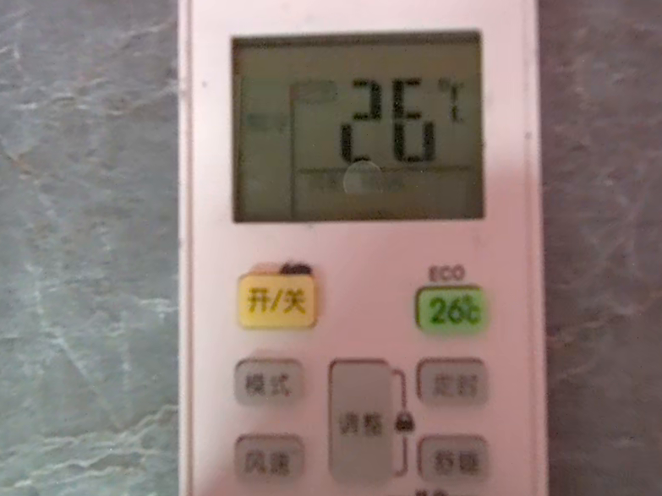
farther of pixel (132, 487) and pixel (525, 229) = pixel (132, 487)
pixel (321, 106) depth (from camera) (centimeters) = 8.5
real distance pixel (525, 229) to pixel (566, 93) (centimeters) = 3.1
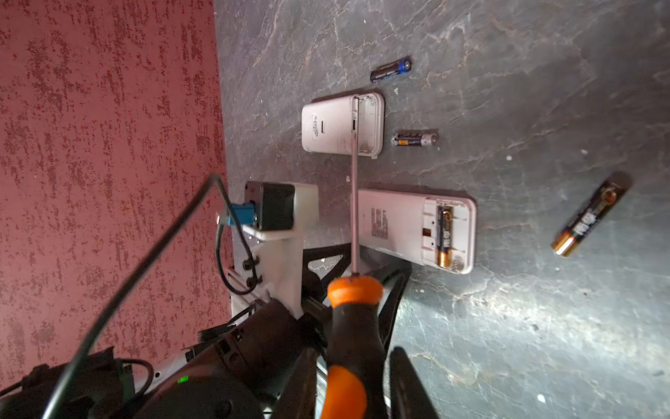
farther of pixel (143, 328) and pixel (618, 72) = pixel (143, 328)
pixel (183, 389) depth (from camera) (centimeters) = 12.3
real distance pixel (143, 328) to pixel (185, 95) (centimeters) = 51.7
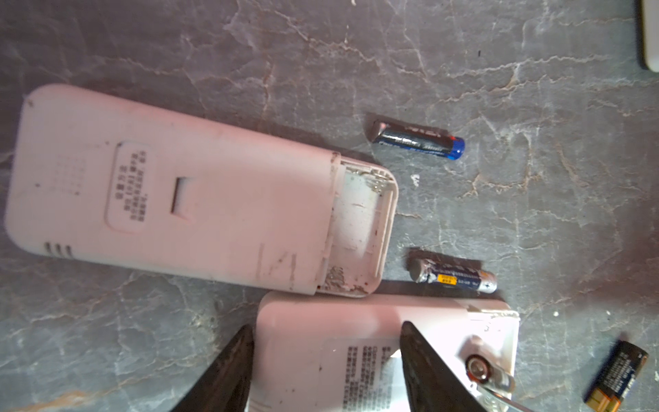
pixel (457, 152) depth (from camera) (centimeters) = 10.5
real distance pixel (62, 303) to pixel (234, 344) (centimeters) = 7.1
